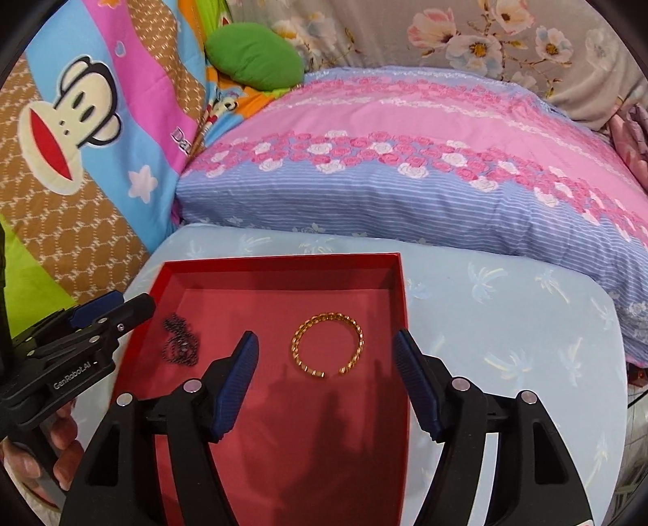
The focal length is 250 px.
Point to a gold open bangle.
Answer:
(327, 345)

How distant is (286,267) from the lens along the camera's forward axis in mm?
217

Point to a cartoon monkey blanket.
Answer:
[81,142]

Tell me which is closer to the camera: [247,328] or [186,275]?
[247,328]

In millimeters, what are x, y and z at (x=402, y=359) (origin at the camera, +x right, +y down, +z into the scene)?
(34, 42, 100)

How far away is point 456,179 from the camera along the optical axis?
0.875 feet

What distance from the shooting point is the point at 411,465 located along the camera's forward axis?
0.419 feet

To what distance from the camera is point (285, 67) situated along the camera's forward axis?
0.607 meters

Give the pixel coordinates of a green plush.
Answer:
(256, 54)

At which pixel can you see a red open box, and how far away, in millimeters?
(400, 284), 177 millimeters

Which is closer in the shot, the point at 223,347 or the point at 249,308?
the point at 223,347

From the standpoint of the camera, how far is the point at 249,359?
9.8 centimetres

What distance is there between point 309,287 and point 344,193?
0.412 feet

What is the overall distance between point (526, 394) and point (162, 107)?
22.33 inches

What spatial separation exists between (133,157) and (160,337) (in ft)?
0.940

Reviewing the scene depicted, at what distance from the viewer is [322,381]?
7.21 inches

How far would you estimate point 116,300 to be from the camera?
0.164 meters

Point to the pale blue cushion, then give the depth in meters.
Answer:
(508, 324), 0.177 meters

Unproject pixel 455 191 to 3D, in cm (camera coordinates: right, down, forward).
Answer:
(14.9, -8.3, 25.2)

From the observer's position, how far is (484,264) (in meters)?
0.222

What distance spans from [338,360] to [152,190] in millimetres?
376

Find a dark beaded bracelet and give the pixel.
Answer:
(181, 339)

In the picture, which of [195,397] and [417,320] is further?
[417,320]
